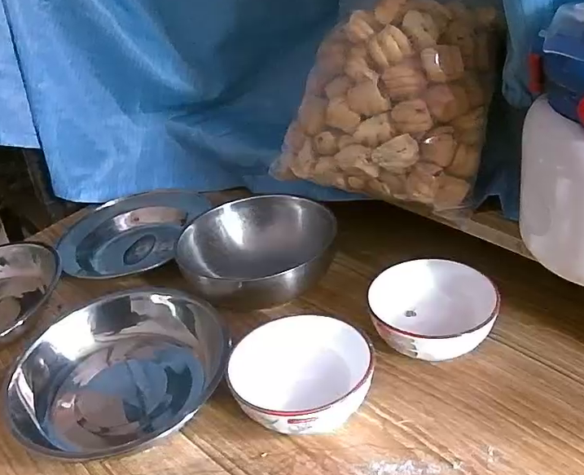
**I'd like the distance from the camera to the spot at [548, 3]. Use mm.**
319 mm.

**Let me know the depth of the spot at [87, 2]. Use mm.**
567 mm.

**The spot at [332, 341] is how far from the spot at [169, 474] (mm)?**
130 mm.

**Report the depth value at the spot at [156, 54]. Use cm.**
61.2 cm.

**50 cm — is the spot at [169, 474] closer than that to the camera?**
Yes.

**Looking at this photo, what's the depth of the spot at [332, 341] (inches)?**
14.7 in.

